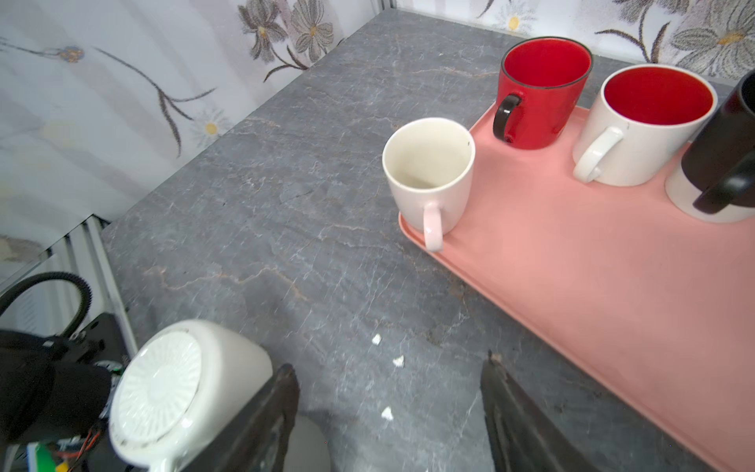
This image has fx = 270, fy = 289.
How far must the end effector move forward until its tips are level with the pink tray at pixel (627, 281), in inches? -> 5.3 inches
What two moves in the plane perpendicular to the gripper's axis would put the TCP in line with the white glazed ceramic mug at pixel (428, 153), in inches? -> right: 1.8 inches, then up: 1.1 inches
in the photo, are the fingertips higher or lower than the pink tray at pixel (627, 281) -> lower
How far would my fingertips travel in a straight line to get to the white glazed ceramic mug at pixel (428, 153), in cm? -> 22.1 centimeters
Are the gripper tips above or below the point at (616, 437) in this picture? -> above
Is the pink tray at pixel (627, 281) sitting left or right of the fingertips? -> right
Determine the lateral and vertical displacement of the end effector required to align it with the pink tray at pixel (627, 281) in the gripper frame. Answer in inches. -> right: 8.9 inches, then down: 2.6 inches
